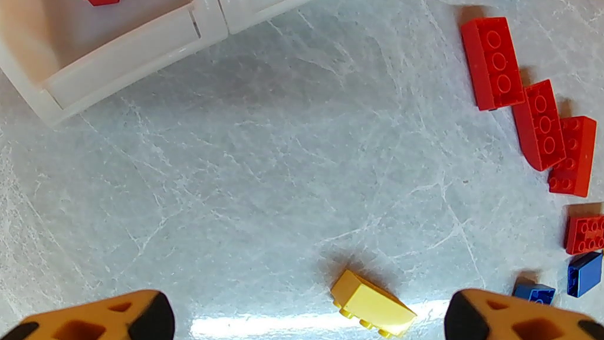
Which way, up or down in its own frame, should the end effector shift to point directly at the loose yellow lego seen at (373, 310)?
Down.

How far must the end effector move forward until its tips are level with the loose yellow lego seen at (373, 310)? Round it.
Approximately 0.07 metres.

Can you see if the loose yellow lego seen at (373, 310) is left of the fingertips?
No.

